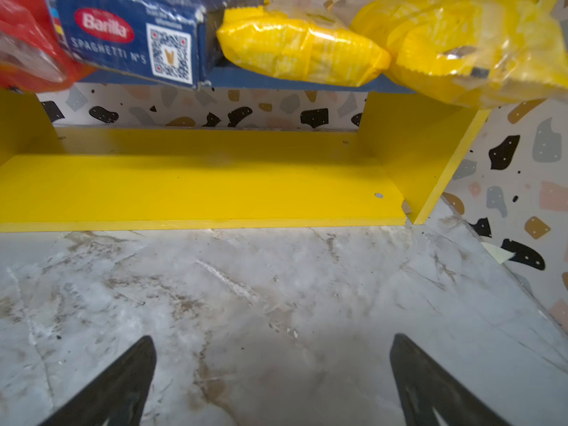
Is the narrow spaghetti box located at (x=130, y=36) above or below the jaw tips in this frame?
above
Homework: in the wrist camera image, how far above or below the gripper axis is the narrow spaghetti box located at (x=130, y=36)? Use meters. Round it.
up: 0.11 meters
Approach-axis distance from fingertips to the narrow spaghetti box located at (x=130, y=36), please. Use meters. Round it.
0.07 meters
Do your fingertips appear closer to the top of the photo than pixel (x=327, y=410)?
yes
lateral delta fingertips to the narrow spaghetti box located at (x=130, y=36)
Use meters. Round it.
left: 0.06 meters
